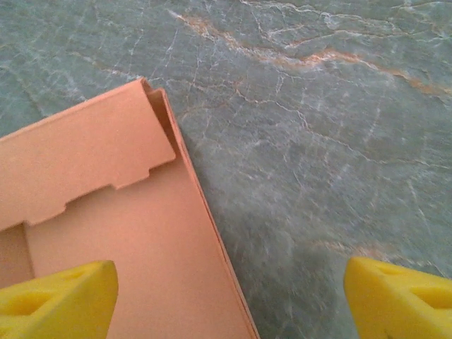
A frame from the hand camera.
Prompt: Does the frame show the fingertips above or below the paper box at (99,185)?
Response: Below

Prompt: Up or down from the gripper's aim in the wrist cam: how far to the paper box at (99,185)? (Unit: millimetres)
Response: 6 up

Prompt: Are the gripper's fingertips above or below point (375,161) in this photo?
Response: Below

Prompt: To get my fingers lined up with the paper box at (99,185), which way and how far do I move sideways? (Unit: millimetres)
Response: 63 left

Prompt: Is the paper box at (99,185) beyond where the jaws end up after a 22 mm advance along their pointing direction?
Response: Yes

